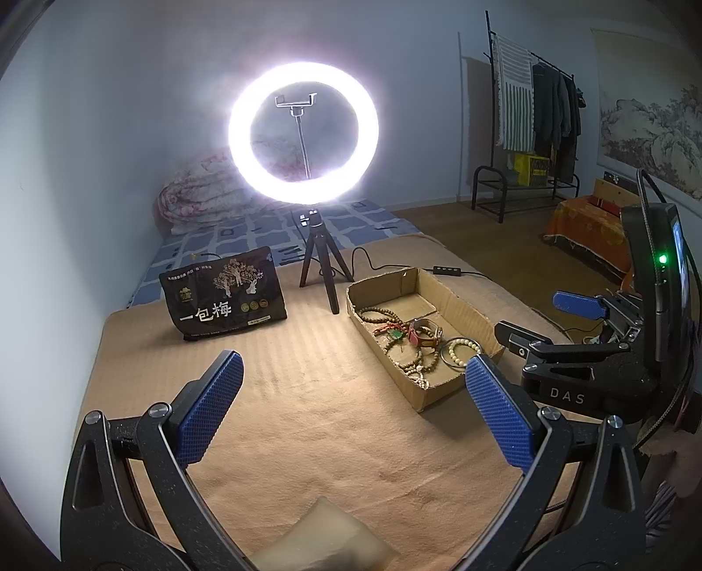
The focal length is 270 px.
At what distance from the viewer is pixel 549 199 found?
2.322m

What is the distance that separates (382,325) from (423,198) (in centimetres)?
182.9

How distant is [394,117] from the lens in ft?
5.467

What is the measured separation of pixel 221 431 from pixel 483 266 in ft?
4.383

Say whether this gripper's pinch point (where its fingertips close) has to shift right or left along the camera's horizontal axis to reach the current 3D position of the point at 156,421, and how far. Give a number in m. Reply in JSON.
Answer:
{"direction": "left", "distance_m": 0.061}

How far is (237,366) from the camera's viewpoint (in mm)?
105

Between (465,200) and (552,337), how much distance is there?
2.066 metres

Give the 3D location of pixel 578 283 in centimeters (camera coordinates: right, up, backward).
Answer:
(120.6, -2.9, -106.7)

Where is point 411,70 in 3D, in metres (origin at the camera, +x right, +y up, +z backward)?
(0.433, 1.499, -1.498)

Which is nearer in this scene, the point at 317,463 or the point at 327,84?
the point at 317,463

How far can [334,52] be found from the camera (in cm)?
128.0

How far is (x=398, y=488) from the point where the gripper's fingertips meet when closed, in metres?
0.250

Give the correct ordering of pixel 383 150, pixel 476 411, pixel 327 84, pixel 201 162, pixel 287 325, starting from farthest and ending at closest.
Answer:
pixel 383 150 → pixel 201 162 → pixel 287 325 → pixel 327 84 → pixel 476 411

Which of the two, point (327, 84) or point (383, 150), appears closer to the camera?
point (327, 84)

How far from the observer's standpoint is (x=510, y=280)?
3.808ft

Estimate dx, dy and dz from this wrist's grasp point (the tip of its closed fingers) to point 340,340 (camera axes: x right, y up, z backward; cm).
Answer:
(-2.0, -7.7, -34.3)

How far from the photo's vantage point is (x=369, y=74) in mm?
1440

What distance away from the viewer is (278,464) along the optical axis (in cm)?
27.8

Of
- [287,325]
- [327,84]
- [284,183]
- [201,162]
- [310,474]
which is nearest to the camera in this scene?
[310,474]

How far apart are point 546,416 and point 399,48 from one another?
2145mm

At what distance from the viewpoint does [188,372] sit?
16.01 inches

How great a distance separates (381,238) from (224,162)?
0.775m

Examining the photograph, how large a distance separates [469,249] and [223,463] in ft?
4.972

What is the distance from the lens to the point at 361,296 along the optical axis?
523mm

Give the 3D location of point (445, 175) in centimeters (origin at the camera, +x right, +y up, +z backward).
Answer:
(78.2, 84.4, -204.1)

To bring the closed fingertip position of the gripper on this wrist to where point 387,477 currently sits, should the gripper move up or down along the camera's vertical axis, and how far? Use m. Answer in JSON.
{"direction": "down", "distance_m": 0.207}
